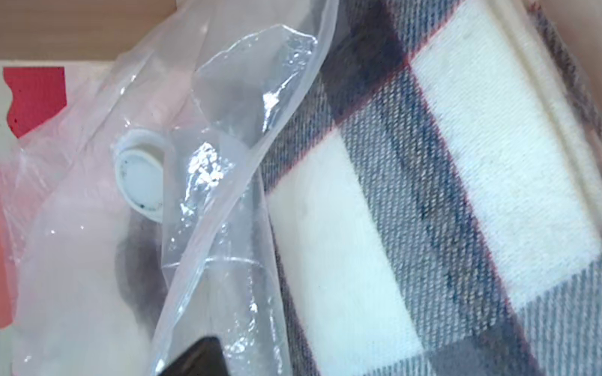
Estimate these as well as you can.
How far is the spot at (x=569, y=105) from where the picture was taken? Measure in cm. That's 13.8 cm.
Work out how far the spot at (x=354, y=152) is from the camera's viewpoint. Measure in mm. 208 mm from the camera.
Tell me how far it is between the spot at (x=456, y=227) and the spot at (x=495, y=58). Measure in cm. Around 5.7 cm, point to point.
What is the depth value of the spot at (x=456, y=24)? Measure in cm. Roughly 15.8 cm.
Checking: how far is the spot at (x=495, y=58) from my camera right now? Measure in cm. The spot at (x=495, y=58) sits about 14.8 cm away.
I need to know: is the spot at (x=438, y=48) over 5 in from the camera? Yes
